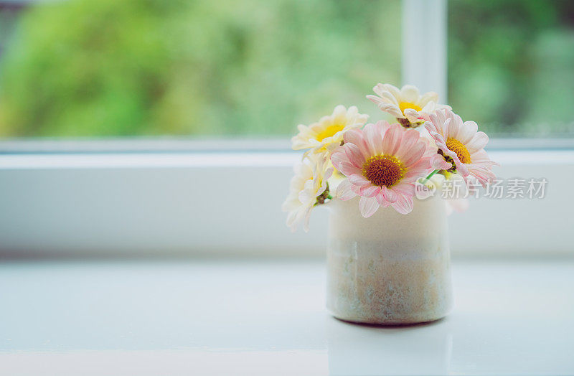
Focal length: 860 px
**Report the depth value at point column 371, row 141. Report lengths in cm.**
The depth is 48.1 cm.

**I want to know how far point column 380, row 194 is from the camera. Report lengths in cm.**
47.1 cm.

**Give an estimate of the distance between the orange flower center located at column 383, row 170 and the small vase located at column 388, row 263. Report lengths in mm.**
They're about 55 mm apart.

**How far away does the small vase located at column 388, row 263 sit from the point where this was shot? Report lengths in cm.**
48.9 cm.

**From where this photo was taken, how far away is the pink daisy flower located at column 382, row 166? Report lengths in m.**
Looks like 0.477 m.

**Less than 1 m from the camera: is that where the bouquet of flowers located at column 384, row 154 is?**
yes

